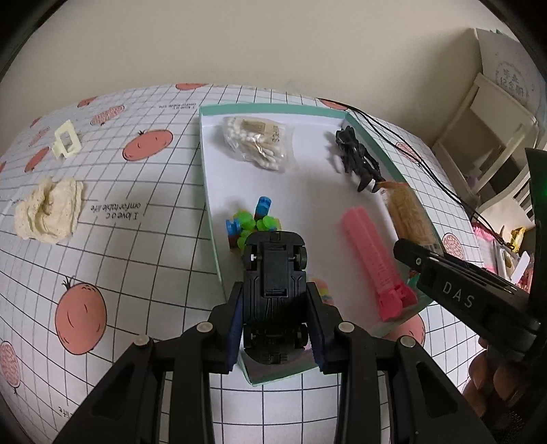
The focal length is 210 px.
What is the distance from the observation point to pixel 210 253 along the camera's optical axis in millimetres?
162

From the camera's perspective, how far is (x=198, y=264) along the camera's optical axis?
0.156m

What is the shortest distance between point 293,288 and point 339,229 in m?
0.110

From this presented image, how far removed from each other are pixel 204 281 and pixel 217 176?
0.345 feet

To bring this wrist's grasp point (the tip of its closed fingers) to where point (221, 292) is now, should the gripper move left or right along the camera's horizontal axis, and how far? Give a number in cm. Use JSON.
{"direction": "left", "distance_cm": 3.8}

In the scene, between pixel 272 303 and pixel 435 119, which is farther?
pixel 435 119

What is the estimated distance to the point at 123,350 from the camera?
0.109m

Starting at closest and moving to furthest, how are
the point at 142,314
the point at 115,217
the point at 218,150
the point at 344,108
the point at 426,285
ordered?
the point at 426,285, the point at 142,314, the point at 115,217, the point at 218,150, the point at 344,108

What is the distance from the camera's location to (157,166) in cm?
19.7

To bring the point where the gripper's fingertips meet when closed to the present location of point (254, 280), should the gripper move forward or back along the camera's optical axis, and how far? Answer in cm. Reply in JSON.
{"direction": "back", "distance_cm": 2.7}

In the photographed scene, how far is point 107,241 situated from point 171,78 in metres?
0.382

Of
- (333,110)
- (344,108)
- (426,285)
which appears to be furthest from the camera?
(344,108)

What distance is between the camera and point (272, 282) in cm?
10.2

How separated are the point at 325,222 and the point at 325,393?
0.491 feet

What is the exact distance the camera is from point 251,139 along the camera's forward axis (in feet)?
0.628

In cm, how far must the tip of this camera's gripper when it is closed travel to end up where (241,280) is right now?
3.2

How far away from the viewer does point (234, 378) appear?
11.9cm

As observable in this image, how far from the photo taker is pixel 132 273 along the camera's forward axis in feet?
0.459

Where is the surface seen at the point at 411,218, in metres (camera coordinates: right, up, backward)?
(0.118, 0.015, -0.150)

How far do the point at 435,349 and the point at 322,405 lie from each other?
0.452 ft

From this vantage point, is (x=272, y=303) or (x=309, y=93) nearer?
(x=272, y=303)

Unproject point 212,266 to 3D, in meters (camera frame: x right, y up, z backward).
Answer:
(-0.046, -0.024, -0.157)

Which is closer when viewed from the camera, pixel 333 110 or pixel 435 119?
pixel 333 110

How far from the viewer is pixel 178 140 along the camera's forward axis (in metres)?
0.223

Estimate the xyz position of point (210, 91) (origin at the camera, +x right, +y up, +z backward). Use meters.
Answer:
(-0.113, 0.262, -0.304)

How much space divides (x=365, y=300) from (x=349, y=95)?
0.435m

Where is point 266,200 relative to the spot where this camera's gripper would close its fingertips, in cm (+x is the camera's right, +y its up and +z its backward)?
(-0.4, 5.8, -0.9)
